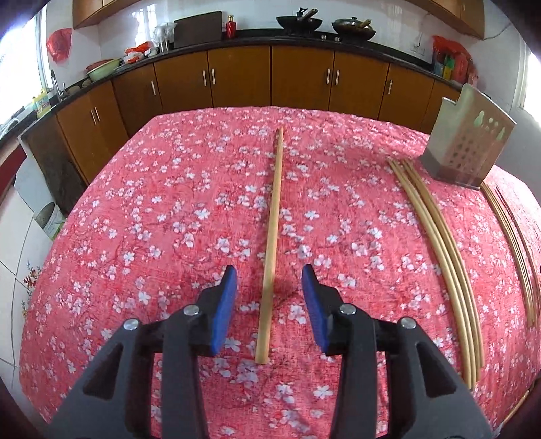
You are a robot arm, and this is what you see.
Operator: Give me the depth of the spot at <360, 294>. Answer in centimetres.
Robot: 12.2 cm.
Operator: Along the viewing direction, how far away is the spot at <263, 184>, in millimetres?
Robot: 189 mm.
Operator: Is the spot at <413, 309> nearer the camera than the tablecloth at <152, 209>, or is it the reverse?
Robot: The spot at <413, 309>.
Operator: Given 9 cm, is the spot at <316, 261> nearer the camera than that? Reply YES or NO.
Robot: NO.
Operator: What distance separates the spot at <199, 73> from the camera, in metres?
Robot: 0.979 m.
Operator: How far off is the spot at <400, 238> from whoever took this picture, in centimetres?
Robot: 15.0 cm.
